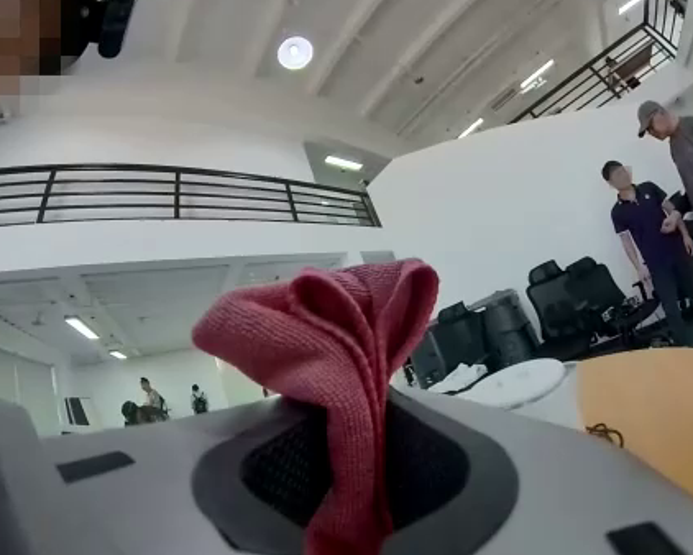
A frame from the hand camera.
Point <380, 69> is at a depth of 4.4 m.
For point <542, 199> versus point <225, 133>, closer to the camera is point <542, 199>.
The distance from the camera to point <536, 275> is 2.0 m.
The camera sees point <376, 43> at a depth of 3.8 m.
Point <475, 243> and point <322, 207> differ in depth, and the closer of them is point <475, 243>.
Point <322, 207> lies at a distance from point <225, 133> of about 2.0 m.
